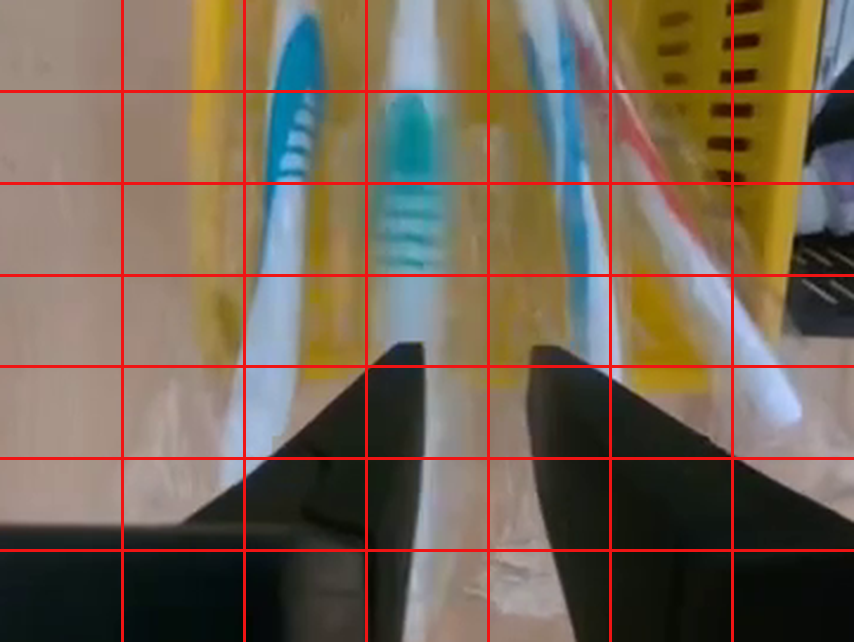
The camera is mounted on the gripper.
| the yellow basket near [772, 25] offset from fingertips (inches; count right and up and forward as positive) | (+2, +2, +2) |
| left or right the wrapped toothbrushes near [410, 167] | left |
